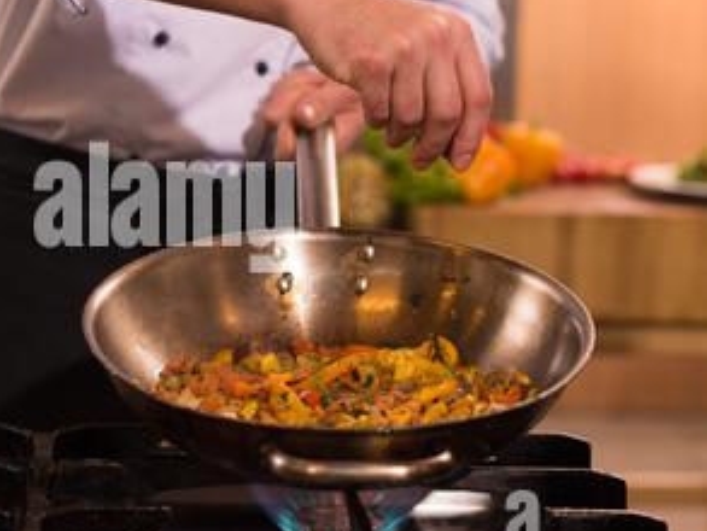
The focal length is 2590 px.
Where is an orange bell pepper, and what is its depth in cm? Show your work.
Pixel: (488, 174)
Endpoints: (471, 203), (503, 146)
Apparent span = sqrt((503 - 471)^2 + (203 - 146)^2) = 65 px
Actual span ≈ 7.3 cm
Distance from the camera = focal length * actual span / apparent span = 2590 * 7.3 / 65 = 290.9 cm
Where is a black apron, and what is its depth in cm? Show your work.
Pixel: (18, 298)
Endpoints: (18, 423), (20, 136)
Apparent span = sqrt((20 - 18)^2 + (423 - 136)^2) = 287 px
Actual span ≈ 22.4 cm
Distance from the camera = focal length * actual span / apparent span = 2590 * 22.4 / 287 = 202.1 cm
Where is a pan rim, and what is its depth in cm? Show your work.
Pixel: (334, 237)
Endpoints: (83, 319), (594, 343)
Apparent span = sqrt((594 - 83)^2 + (343 - 319)^2) = 512 px
Actual span ≈ 32.2 cm
Distance from the camera = focal length * actual span / apparent span = 2590 * 32.2 / 512 = 162.9 cm
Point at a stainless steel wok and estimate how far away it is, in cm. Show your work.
Pixel: (336, 317)
Endpoints: (85, 327), (592, 346)
Apparent span = sqrt((592 - 85)^2 + (346 - 327)^2) = 507 px
Actual span ≈ 32.8 cm
Distance from the camera = focal length * actual span / apparent span = 2590 * 32.8 / 507 = 167.6 cm
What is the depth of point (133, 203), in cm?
196.9
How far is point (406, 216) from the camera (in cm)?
289.2
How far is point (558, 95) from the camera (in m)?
3.15
